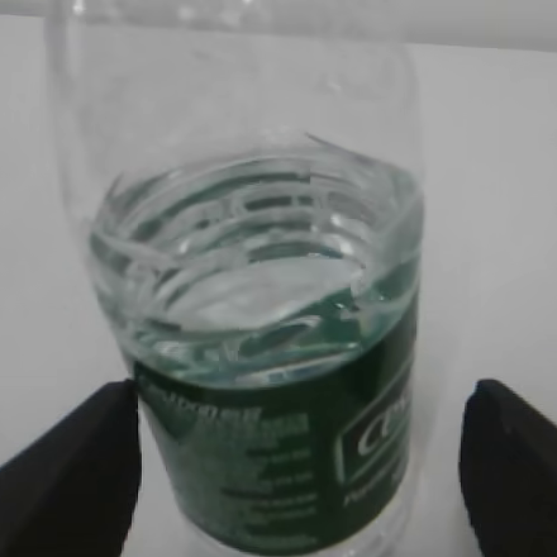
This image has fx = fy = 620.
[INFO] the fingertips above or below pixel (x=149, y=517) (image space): above
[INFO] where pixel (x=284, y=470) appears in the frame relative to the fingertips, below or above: below
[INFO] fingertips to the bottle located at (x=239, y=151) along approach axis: 224 millimetres
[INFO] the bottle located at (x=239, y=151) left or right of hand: left
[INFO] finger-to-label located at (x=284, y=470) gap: 13 millimetres
